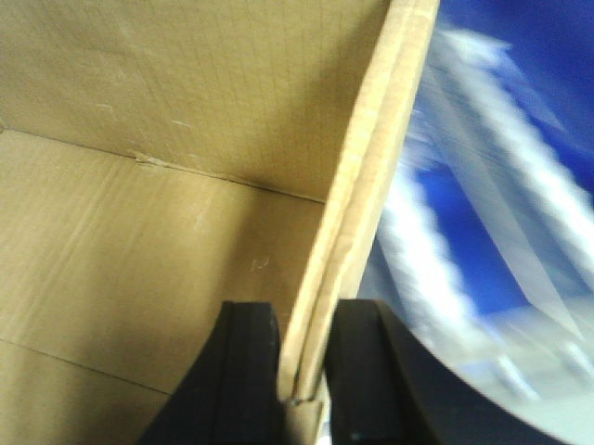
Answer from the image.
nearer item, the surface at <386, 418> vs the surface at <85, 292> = The surface at <386, 418>
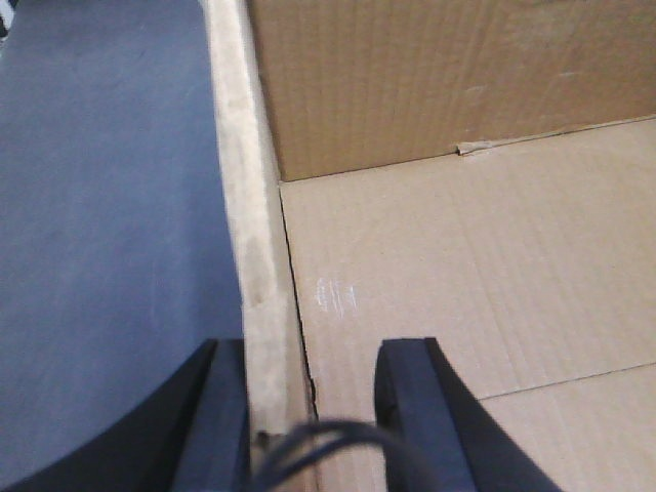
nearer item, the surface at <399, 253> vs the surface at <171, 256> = The surface at <399, 253>
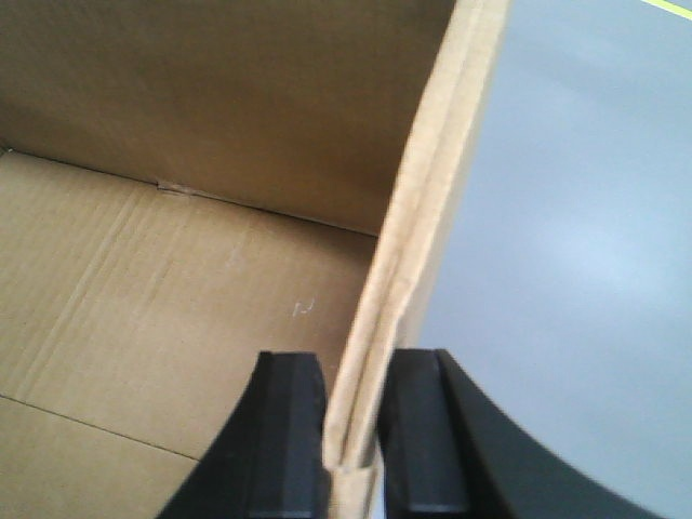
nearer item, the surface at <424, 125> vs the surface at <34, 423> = The surface at <424, 125>
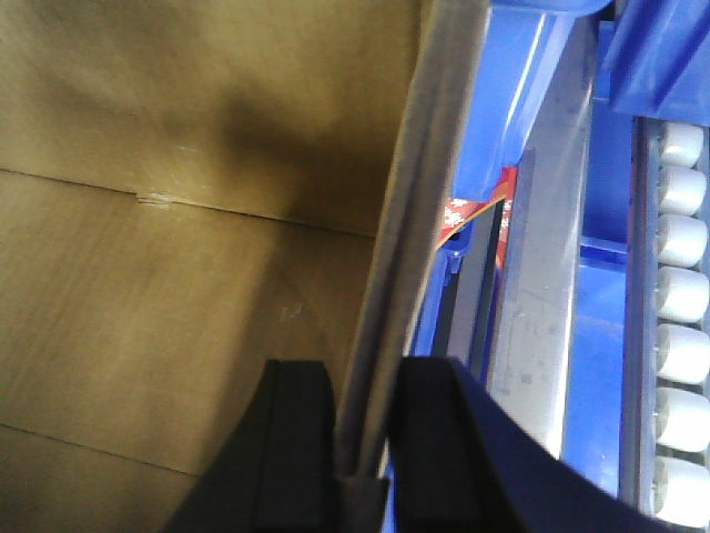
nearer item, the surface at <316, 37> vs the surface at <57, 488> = The surface at <316, 37>
